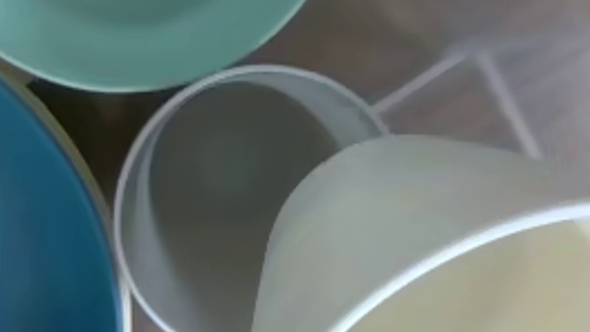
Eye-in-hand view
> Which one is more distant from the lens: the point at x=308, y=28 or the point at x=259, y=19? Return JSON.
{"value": "point at x=308, y=28"}
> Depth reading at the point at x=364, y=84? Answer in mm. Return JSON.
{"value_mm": 279}
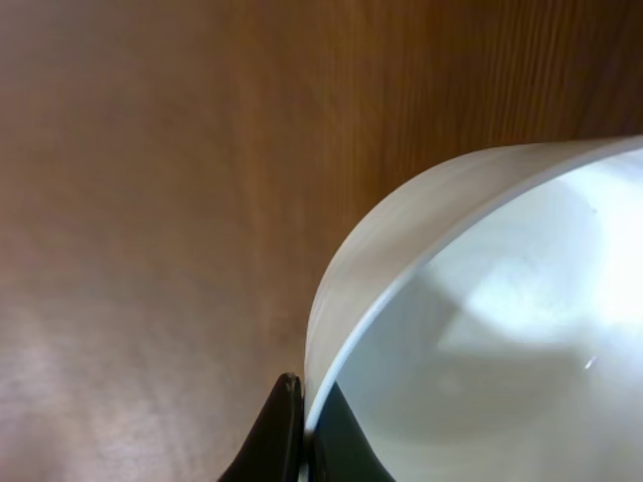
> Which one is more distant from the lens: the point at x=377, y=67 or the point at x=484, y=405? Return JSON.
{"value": "point at x=484, y=405"}
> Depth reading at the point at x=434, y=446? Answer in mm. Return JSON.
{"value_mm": 142}
